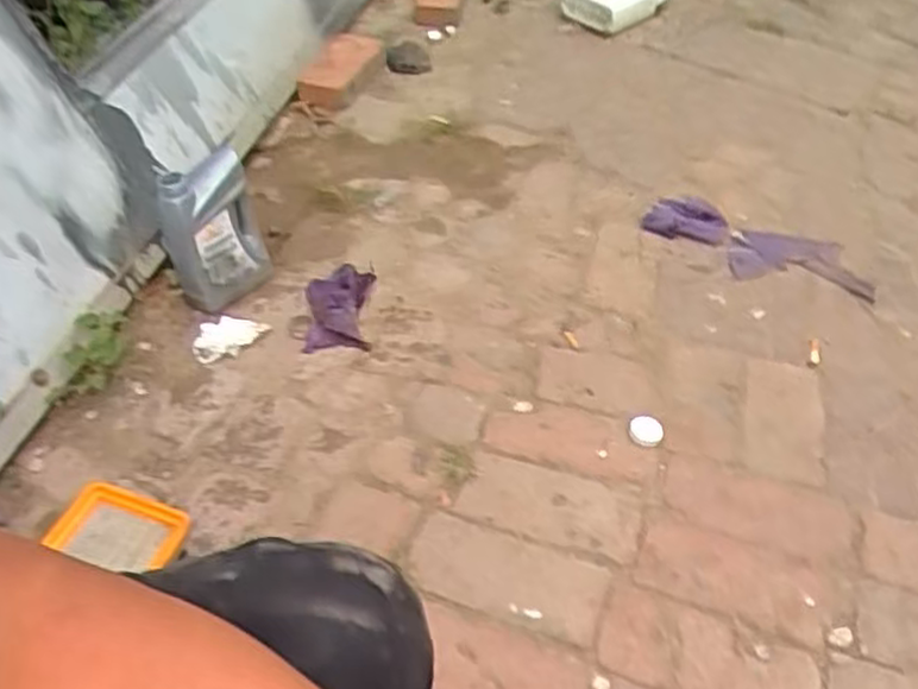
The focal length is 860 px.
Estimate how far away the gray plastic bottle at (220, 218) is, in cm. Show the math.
Endpoints: (195, 166), (234, 301)
Physical span: about 20.9 cm
Apparent span = sqrt((234 - 195)^2 + (301 - 166)^2) = 141 px
Distance = focal length * physical span / apparent span = 860 * 20.9 / 141 = 127.5 cm
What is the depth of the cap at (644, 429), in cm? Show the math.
Endpoints: (628, 431), (664, 431)
Physical span: about 5.0 cm
Apparent span = 664 - 628 = 36 px
Distance = focal length * physical span / apparent span = 860 * 5.0 / 36 = 119.4 cm
